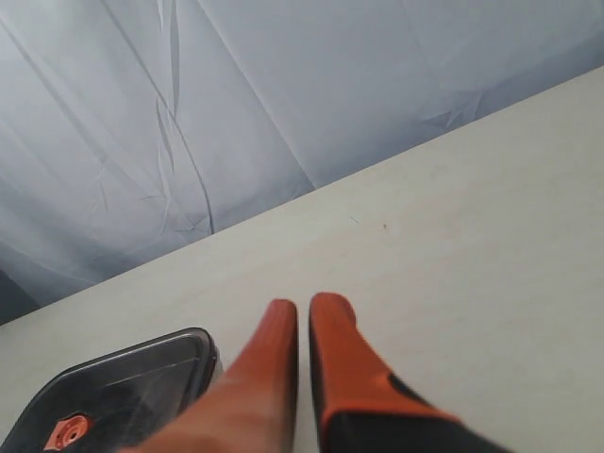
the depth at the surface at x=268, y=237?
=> Approx. 68.1 cm
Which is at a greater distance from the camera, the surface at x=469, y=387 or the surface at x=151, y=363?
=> The surface at x=151, y=363
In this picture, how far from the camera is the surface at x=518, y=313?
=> Approx. 34.7 cm
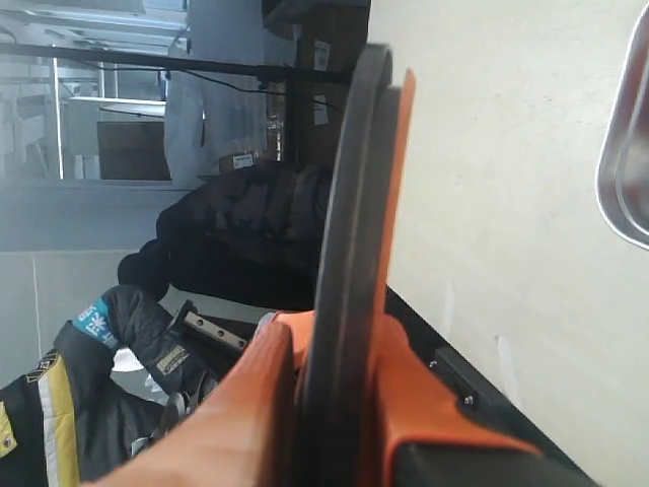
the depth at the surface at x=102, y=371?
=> Approx. 83.2 cm
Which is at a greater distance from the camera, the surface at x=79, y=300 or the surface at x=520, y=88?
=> The surface at x=79, y=300
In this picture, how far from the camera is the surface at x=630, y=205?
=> Approx. 31.4 cm
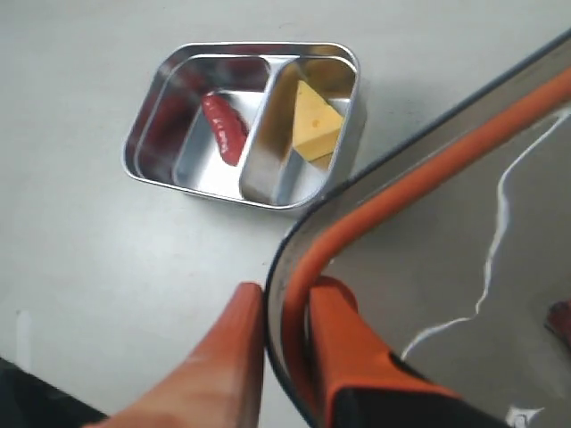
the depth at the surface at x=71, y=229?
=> Approx. 51.1 cm
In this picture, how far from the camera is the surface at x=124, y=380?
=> Approx. 40.4 cm
